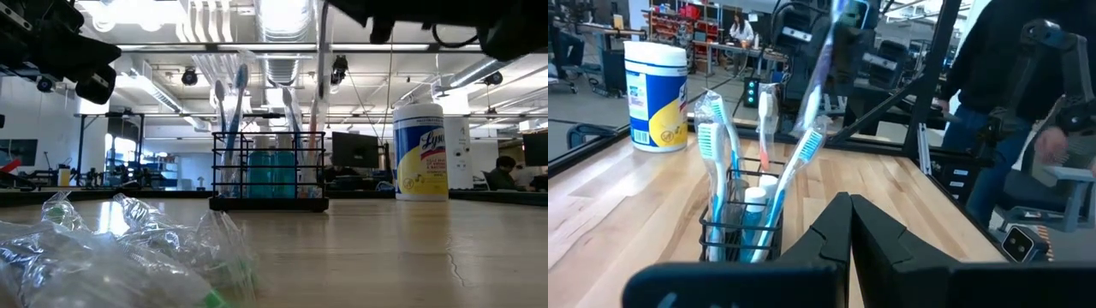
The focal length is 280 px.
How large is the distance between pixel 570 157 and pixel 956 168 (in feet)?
3.26

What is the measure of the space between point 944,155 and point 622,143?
0.89 meters

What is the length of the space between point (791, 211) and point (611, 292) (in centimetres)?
26.9

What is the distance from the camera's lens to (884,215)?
0.09 metres

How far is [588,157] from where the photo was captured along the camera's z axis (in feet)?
1.82

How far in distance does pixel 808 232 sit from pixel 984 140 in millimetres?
972

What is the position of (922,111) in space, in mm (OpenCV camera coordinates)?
(285, -133, 806)

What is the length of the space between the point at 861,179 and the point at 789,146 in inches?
9.13

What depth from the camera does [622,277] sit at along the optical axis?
0.32 metres

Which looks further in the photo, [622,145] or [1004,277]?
[622,145]

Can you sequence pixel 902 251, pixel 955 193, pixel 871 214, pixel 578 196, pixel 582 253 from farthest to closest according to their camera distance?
pixel 955 193 > pixel 578 196 > pixel 582 253 > pixel 871 214 > pixel 902 251

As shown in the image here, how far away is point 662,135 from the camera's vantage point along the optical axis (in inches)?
24.20

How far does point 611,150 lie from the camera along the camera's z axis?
60.3cm

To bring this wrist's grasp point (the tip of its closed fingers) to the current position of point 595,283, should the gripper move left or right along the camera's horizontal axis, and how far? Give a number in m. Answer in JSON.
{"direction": "left", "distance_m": 0.264}

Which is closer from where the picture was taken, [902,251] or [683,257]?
[902,251]

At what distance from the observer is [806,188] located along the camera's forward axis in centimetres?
58.8

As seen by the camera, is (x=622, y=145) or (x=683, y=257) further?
(x=622, y=145)

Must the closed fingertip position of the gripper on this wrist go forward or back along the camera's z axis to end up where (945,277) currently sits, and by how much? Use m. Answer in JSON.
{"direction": "back", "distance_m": 0.071}

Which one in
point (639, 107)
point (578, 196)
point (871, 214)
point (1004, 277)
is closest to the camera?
point (1004, 277)

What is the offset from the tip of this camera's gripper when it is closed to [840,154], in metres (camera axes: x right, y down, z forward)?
(0.036, -0.027, 0.705)

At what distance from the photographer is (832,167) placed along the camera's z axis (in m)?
0.72

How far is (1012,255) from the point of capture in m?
0.45

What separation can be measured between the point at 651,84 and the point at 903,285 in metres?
0.65

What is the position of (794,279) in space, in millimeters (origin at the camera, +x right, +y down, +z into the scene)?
(-4, 16, 36)

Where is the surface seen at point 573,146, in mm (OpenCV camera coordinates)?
(-552, -25, 604)

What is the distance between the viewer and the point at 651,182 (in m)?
0.51

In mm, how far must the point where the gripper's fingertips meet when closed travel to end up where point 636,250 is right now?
368
